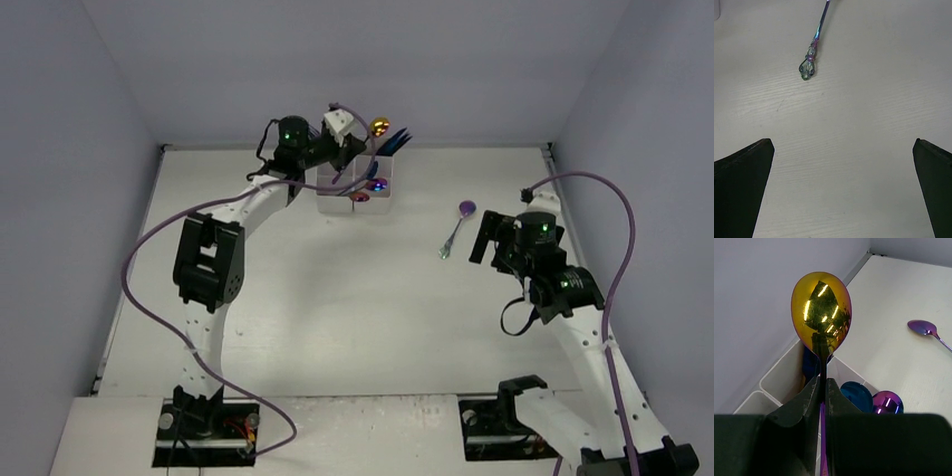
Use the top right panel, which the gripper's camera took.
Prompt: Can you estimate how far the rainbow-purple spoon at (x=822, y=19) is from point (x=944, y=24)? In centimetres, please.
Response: Around 17.8 centimeters.

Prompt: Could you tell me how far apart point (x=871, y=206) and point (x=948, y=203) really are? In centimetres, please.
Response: Around 25.5 centimeters.

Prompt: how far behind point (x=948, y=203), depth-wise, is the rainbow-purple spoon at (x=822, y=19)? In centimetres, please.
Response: Around 24.9 centimeters.

